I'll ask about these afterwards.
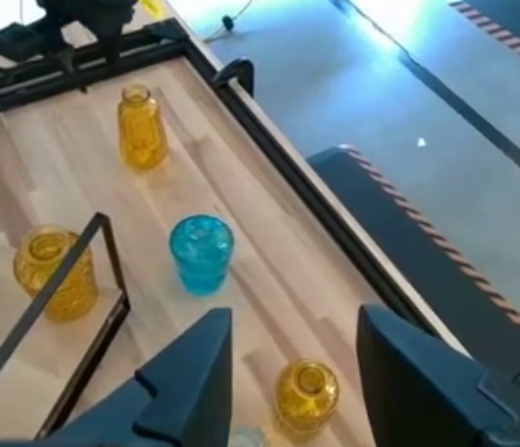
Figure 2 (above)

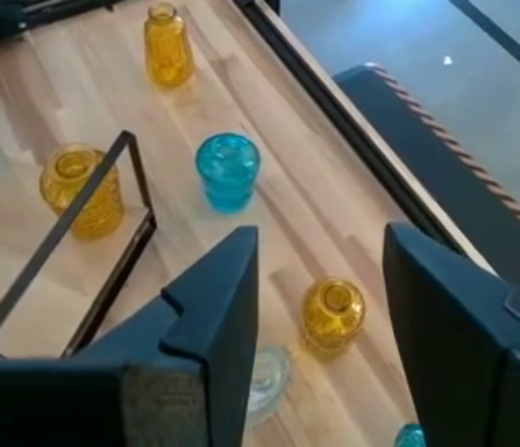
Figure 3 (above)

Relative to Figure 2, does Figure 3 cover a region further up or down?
down
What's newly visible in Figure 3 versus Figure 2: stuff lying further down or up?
down
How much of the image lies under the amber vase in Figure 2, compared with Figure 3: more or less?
less
